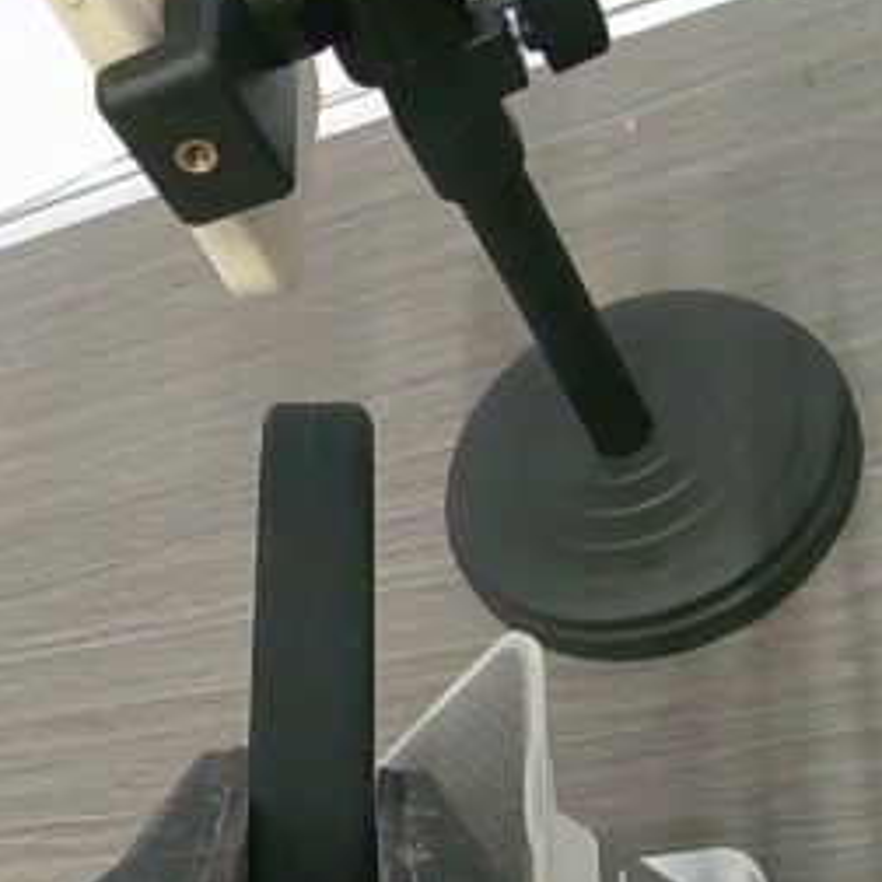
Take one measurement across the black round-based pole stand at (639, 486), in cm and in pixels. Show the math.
Actual size ~ 10.8 cm
Opposite edges: (474, 585), (839, 369)
Size in the image = sqrt((839 - 474)**2 + (585 - 369)**2) = 424 px
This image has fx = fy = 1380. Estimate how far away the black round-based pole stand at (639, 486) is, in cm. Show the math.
Distance = focal length * actual size / size in the image = 1380 * 10.8 / 424 = 35.2 cm
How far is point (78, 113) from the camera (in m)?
0.593
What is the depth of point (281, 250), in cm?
28.1
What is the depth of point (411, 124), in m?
0.271
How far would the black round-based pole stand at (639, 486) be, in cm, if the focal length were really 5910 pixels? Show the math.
Distance = focal length * actual size / size in the image = 5910 * 10.8 / 424 = 150.5 cm
